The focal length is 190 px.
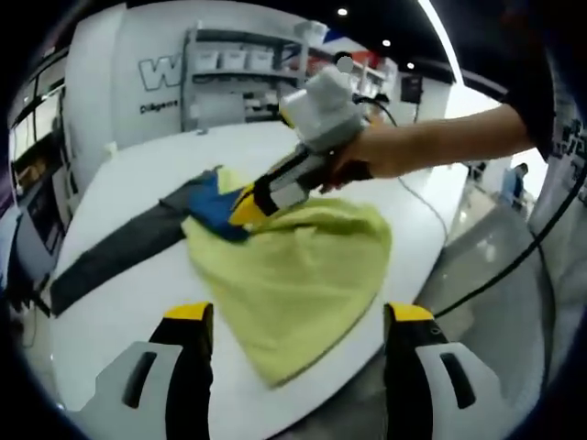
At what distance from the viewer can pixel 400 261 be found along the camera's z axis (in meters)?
0.28

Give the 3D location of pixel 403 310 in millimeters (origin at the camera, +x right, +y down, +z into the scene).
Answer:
(60, 51, 91)

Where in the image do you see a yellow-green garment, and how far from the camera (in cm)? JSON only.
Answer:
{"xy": [298, 275], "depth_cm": 23.8}

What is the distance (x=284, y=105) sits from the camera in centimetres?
16.4

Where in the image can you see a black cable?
[515,266]

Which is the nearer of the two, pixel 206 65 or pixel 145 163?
pixel 145 163

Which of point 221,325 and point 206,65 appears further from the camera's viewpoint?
point 206,65

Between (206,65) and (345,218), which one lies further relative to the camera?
(206,65)

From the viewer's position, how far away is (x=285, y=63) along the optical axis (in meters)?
2.41

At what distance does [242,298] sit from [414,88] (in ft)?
7.82

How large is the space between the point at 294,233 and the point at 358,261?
105 millimetres

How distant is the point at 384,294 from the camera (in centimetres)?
22.9

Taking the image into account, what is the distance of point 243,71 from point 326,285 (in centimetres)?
242.5

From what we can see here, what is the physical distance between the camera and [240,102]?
5.581ft

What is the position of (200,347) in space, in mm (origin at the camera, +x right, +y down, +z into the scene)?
(-43, 57, 65)

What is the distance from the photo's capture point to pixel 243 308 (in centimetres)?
19.2

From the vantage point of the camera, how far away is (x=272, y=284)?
0.724 feet

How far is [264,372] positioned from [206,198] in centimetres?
30.3

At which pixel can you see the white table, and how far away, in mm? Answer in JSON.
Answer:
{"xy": [138, 175], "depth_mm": 430}

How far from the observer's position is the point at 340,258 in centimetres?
27.0
